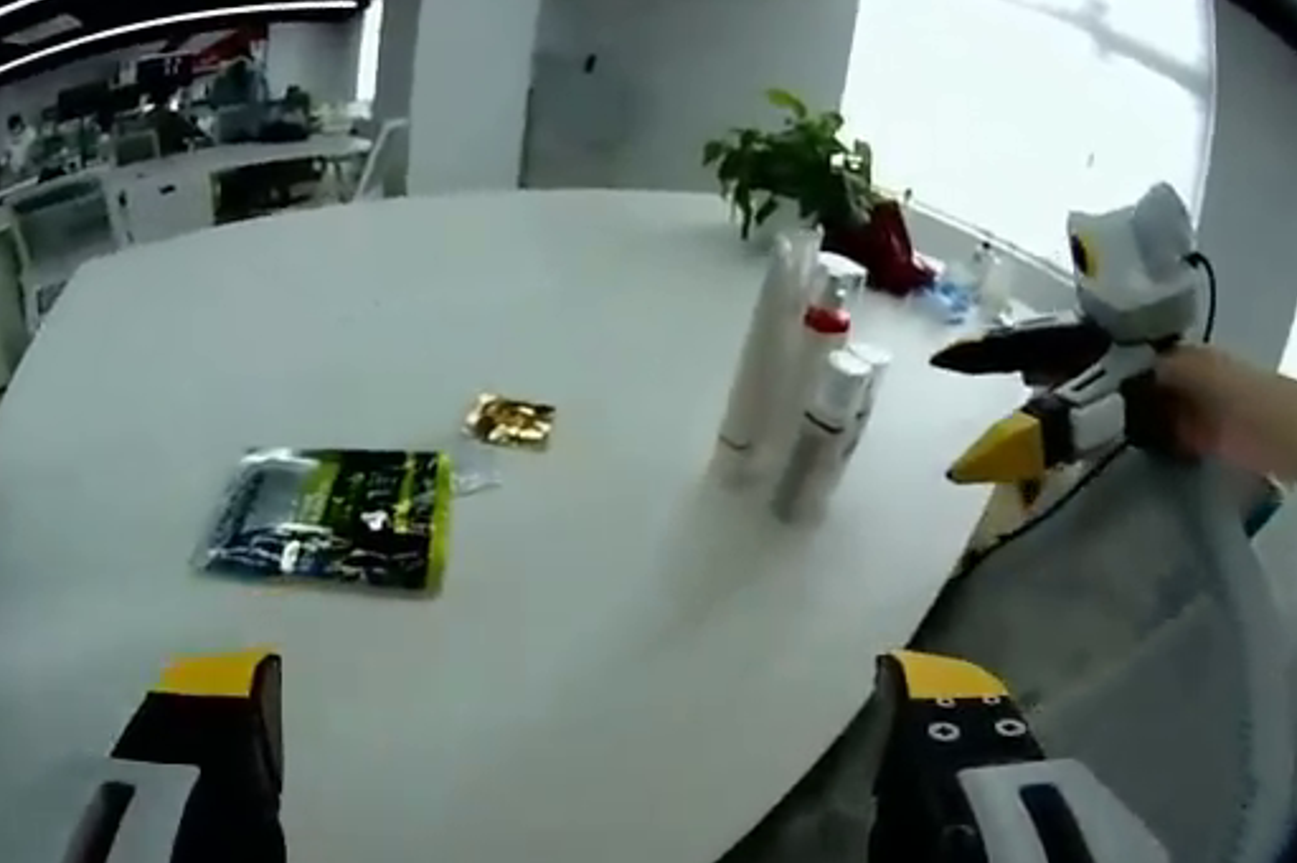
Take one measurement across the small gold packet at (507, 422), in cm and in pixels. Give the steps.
Real size: about 6.7 cm
Edge pixels: (468, 415), (551, 430)
Size in the image = sqrt((551 - 468)^2 + (430 - 415)^2) = 84 px
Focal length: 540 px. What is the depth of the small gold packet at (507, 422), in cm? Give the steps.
Distance = focal length * real size / size in the image = 540 * 6.7 / 84 = 43.1 cm
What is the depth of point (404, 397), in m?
0.432
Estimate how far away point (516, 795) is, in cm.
18.8
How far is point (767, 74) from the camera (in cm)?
222.2
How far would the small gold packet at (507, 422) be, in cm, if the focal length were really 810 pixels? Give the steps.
Distance = focal length * real size / size in the image = 810 * 6.7 / 84 = 64.6 cm
